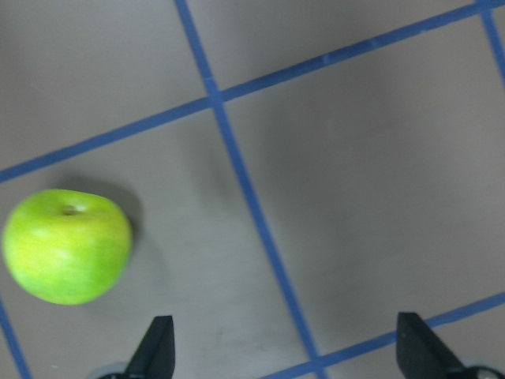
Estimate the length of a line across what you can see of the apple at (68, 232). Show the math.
True size: about 8.2 cm
Opposite edges: (55, 302), (76, 191)
Size in pixels = sqrt((76 - 55)^2 + (302 - 191)^2) = 113 px
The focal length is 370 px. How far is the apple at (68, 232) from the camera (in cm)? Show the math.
Depth = focal length * true size / size in pixels = 370 * 8.2 / 113 = 26.8 cm
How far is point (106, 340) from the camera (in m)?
0.303
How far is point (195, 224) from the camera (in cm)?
30.0
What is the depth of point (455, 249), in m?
0.296
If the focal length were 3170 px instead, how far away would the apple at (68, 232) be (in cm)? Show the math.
Depth = focal length * true size / size in pixels = 3170 * 8.2 / 113 = 230.0 cm
